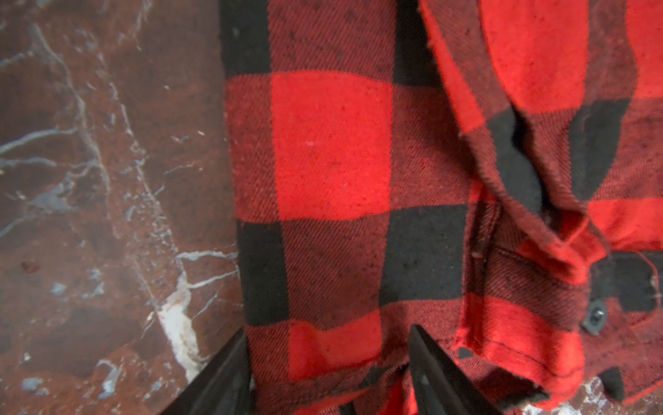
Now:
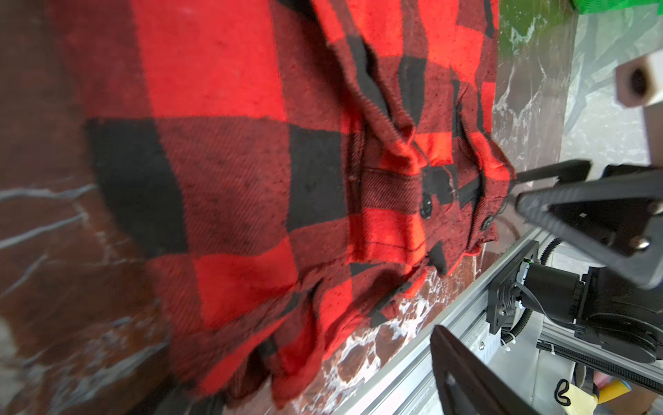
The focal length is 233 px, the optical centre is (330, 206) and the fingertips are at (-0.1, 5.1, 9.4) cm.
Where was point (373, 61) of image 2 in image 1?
[526, 131]
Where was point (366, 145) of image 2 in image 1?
[501, 220]
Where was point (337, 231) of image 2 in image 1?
[445, 311]
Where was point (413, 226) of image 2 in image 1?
[564, 347]
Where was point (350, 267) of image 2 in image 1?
[458, 351]
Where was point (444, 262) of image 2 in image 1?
[621, 386]
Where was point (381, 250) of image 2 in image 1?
[505, 355]
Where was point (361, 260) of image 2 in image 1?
[476, 353]
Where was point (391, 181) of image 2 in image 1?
[535, 278]
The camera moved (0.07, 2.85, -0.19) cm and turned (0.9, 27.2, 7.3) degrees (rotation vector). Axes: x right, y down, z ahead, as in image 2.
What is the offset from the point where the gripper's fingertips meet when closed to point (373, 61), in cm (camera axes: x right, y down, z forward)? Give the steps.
In image 1: (526, 131)
Lens distortion: small
Without the rotation = (526, 131) rotated by (-0.9, -27.2, -7.3) degrees = (375, 137)
Parallax in y = 137 - 61 = 76 px
Pixels from centre = 137 - 206 = -69 px
Depth = (focal length * move down - pixels from centre * move ahead) / parallax = (233 * 2.85 - (-69) * (-0.19)) / 76 = (664.05 - 13.11) / 76 = 650.94 / 76 = 8.6 cm
Right of the camera ~ 1.6 cm
Down from the camera ~ -5.0 cm
Offset = (right, down, depth) - fingertips = (1.6, -5.0, 8.6) - (-0.1, 5.1, 9.4) = (1.7, -10.1, -0.8) cm
If I closed now, would that point be between the fingertips? no
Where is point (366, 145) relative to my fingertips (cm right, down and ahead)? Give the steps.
In image 1: (501, 220)
Lens distortion: small, but non-square pixels can throw off triangulation
Depth by eye ~ 11.1 cm
Right of the camera ~ 1.7 cm
Down from the camera ~ -2.7 cm
Offset = (right, down, depth) - fingertips = (1.7, -2.7, 11.1) - (-0.1, 5.1, 9.4) = (1.8, -7.8, 1.7) cm
If I closed now, would that point be between the fingertips? no
